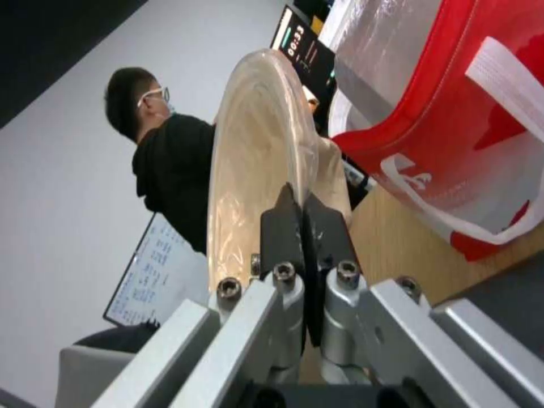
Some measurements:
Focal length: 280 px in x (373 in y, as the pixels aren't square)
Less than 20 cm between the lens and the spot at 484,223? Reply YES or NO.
NO
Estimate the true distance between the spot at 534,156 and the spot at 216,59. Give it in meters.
About 4.314 m
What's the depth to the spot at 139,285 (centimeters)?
About 232.3 cm
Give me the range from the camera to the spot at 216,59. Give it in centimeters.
About 411.7 cm
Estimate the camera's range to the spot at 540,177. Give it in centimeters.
About 26.5 cm
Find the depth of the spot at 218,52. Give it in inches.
About 163.1 in
